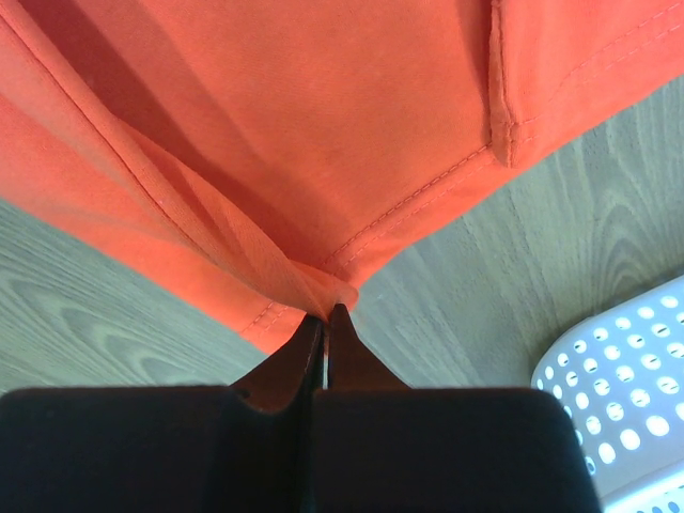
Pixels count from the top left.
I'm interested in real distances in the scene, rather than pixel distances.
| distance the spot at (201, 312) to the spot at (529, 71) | 0.150 m |
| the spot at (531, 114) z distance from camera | 0.123 m |
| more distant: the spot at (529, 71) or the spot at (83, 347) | The spot at (83, 347) |
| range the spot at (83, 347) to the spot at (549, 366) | 0.229 m |
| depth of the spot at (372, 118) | 0.135 m |
